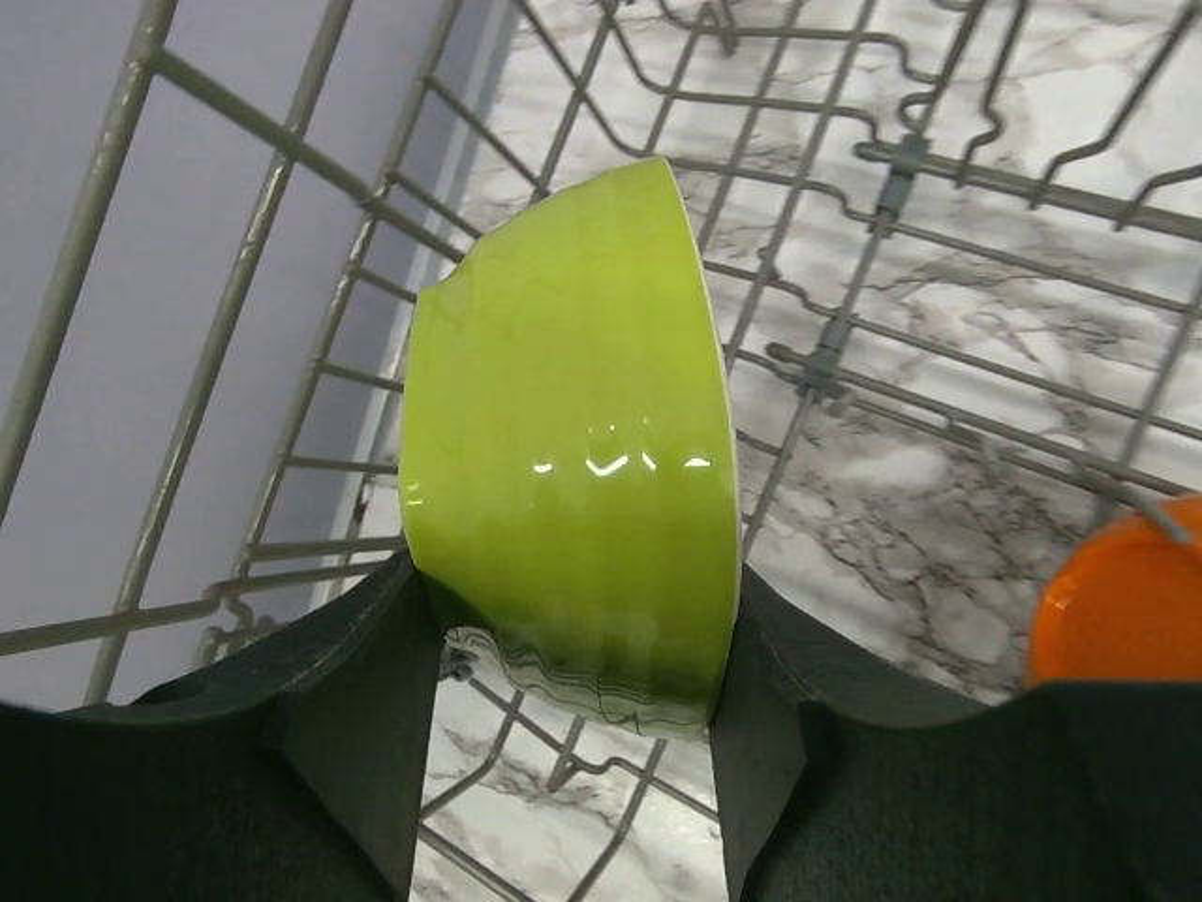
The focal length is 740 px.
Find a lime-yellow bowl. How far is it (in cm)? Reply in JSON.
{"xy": [570, 487], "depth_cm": 10.5}
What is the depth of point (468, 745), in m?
0.360
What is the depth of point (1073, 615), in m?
0.186
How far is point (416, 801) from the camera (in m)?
0.121
